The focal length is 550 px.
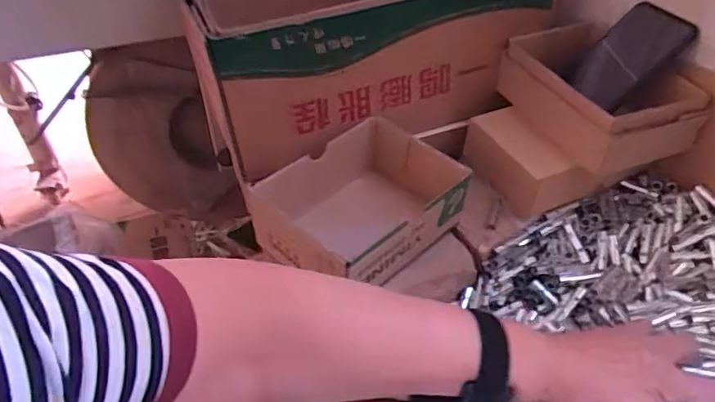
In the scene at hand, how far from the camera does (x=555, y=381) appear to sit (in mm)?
385

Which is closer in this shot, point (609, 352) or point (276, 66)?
point (609, 352)

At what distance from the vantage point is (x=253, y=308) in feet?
1.105

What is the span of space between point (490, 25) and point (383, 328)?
15.47 inches

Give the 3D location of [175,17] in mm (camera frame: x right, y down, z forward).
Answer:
(-247, -249, 749)

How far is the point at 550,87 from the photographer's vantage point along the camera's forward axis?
0.571 metres

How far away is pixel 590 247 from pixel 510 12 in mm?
269

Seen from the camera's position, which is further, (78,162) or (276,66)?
(78,162)

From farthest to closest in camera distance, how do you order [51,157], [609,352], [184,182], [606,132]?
[51,157] → [184,182] → [606,132] → [609,352]

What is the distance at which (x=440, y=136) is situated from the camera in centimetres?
68.0

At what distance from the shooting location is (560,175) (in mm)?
563

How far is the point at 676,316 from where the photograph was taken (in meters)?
0.503

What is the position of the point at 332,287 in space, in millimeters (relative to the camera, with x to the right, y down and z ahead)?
(-17, 58, 372)

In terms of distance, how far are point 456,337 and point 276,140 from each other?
30.6cm

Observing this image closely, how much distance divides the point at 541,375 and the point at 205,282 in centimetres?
23.7

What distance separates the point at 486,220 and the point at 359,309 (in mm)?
268

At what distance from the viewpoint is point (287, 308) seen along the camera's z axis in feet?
1.147

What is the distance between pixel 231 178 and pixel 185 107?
0.601 feet

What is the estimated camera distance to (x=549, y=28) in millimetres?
638

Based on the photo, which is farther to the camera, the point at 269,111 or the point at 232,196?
the point at 232,196

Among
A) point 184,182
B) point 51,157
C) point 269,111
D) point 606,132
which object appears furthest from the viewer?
point 51,157

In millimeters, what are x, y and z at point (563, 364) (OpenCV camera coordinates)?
(146, 117, 392)

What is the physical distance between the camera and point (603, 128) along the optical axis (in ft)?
1.711
